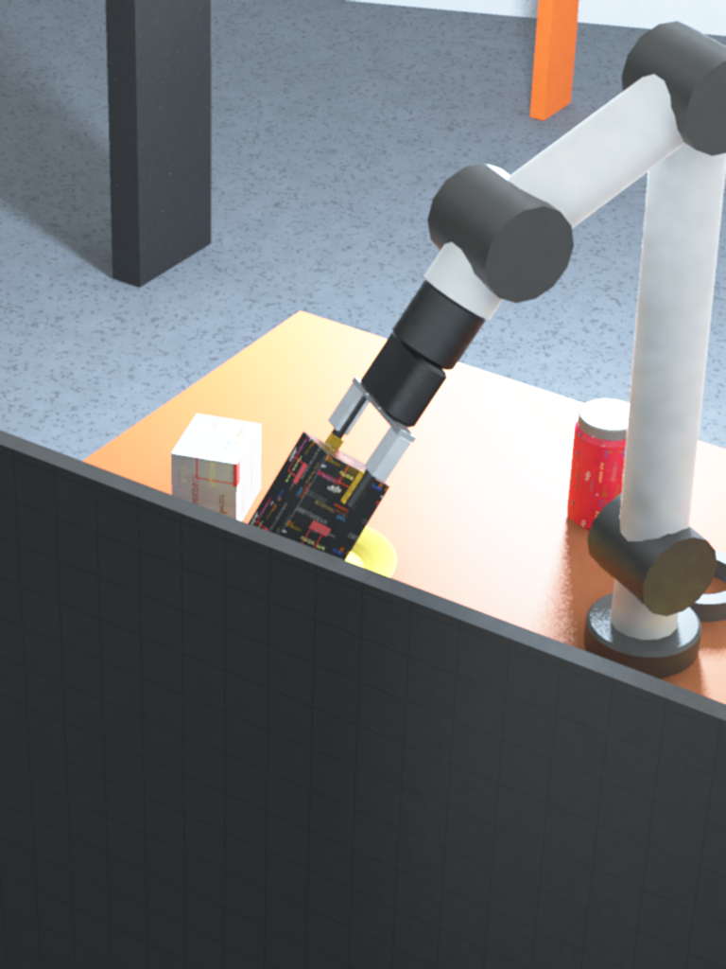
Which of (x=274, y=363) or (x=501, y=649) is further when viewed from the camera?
(x=274, y=363)

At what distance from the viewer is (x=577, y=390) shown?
4.377 meters

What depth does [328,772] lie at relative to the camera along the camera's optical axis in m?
2.159

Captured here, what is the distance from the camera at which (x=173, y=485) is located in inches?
104.38

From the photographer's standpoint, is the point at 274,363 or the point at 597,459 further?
the point at 274,363

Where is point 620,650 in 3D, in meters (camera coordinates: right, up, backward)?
(0.265, -0.171, -2.432)

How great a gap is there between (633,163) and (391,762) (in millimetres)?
577

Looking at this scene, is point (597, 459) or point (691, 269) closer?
point (691, 269)

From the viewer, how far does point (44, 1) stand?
19.662ft

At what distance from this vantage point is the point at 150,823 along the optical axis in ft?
7.649

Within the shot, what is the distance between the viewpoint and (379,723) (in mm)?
2095

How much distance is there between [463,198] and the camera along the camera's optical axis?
82.69 inches

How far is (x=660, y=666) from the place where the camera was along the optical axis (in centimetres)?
243.4

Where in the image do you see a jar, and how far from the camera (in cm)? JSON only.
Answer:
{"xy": [596, 459], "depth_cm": 262.7}

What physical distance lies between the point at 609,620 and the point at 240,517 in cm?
45.3

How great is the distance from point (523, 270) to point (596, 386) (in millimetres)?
2322

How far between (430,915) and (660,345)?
0.581m

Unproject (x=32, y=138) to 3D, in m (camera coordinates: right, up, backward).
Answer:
(-0.736, 0.770, -5.267)
